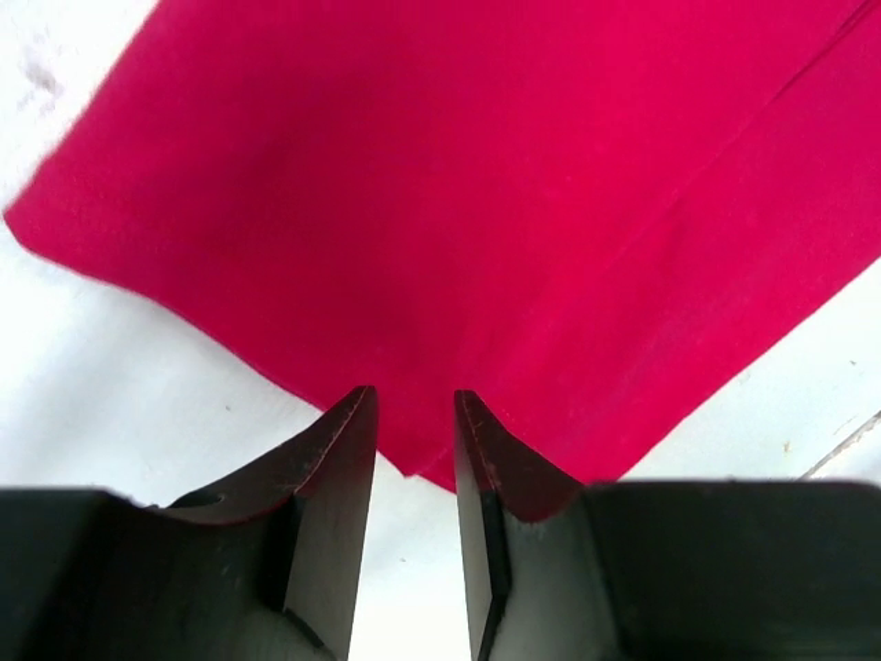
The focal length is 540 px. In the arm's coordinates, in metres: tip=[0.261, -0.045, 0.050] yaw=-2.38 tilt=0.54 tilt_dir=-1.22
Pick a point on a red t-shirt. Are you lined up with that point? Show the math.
Red t-shirt: pixel (482, 207)
Going straight down, the gripper lands at: (394, 353)
Gap right in the picture ≈ 0.027 m
Gap up in the picture ≈ 0.047 m
Picture right, in the arm's axes = (cos(yaw), sin(yaw)) = (cos(-2.38), sin(-2.38)) = (-0.724, -0.690)
Picture up, in the arm's axes = (-sin(yaw), cos(yaw)) = (0.690, -0.724)
Move = gap right × picture right + gap up × picture up = 0.027 × (-0.724, -0.690) + 0.047 × (0.690, -0.724) = (0.013, -0.053) m
Goal = tip + move = (0.261, -0.045) + (0.013, -0.053) = (0.274, -0.098) m
Length of the move = √(0.013² + (-0.053)²) = 0.055 m
Lined up (within 0.02 m)? 0.055 ≥ 0.02, so no
